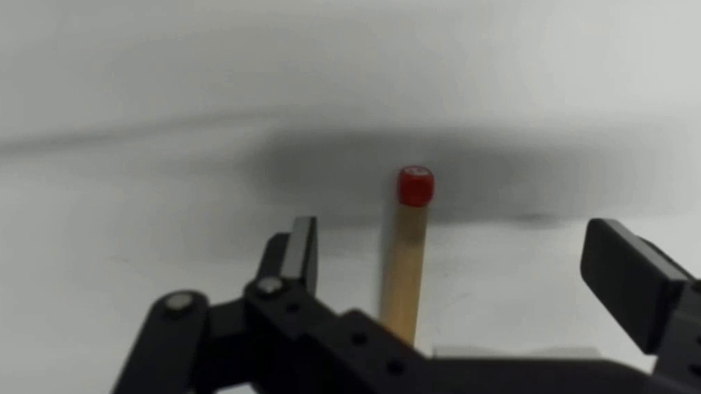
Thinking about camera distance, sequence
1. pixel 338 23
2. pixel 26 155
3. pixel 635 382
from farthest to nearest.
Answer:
pixel 26 155 → pixel 338 23 → pixel 635 382

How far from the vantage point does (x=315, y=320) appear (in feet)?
0.34

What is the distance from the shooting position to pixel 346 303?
20.5cm

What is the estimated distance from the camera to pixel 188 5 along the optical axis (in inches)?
6.44

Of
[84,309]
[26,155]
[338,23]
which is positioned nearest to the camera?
[338,23]

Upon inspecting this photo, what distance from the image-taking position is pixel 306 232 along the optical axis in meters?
0.14

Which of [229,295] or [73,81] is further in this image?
[229,295]

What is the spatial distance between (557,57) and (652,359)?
0.439ft

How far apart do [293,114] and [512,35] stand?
0.08m

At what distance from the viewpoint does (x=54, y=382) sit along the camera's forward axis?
22.6 cm

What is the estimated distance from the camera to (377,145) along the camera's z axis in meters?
0.18

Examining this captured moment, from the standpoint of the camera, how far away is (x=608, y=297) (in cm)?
14.9

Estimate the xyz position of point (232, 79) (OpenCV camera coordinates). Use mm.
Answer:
(-40, -40, 172)

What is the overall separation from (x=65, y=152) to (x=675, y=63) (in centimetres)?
21.4

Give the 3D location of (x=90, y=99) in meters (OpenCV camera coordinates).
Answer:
(-0.091, -0.034, 0.177)

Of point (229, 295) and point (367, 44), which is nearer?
point (367, 44)

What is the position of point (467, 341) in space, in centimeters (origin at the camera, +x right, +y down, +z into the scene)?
(4.8, 6.0, 21.1)

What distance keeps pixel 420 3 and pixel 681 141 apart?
0.10 meters

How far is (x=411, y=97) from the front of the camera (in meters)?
0.17

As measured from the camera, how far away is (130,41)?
169 millimetres

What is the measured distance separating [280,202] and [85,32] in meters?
0.09

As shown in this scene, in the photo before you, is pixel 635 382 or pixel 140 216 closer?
pixel 635 382

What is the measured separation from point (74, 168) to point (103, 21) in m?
0.06
